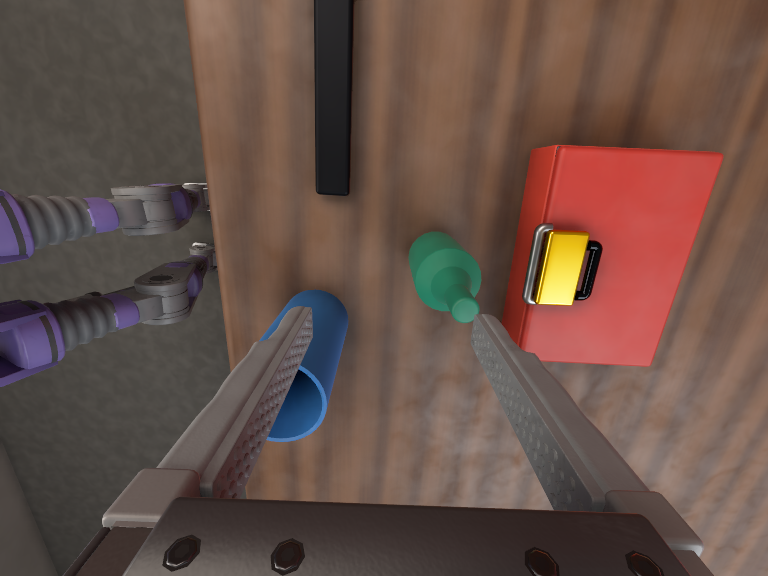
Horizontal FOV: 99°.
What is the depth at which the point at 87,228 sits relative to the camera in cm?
56.0

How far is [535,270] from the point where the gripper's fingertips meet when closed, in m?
0.154

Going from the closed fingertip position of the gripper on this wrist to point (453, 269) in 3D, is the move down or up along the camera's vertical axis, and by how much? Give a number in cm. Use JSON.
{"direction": "up", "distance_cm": 3.1}

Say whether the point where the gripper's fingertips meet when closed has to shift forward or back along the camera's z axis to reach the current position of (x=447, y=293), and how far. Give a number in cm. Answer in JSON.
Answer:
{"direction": "forward", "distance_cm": 3.4}

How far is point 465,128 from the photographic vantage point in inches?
11.05

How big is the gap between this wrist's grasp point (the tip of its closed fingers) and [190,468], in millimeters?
108

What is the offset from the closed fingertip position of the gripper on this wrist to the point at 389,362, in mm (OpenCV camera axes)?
(2, 61, 188)

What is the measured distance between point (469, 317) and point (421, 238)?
0.395 ft

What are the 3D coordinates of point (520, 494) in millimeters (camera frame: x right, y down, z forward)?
(172, 260, 415)

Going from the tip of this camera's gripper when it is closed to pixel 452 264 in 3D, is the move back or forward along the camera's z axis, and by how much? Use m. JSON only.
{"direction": "forward", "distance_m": 0.055}

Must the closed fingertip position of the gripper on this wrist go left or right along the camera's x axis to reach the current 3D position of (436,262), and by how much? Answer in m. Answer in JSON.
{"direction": "right", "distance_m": 0.032}

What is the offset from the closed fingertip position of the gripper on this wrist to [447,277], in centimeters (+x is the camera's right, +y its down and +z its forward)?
(3.7, -2.6, 4.5)

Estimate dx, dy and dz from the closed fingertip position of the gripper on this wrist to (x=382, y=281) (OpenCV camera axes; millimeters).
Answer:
(-6, -25, 158)

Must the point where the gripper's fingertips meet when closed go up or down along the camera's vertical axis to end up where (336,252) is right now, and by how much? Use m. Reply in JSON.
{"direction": "up", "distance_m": 0.053}

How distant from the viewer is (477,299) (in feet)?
1.085

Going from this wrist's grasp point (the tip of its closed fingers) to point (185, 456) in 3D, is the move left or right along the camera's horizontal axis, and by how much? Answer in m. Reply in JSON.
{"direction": "left", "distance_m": 0.050}

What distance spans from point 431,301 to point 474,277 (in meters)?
0.034

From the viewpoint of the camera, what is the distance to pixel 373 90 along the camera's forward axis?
272 mm

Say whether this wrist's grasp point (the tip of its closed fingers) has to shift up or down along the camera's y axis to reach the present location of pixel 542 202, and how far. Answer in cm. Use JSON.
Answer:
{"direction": "up", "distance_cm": 8.7}

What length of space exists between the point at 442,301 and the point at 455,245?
0.050 m
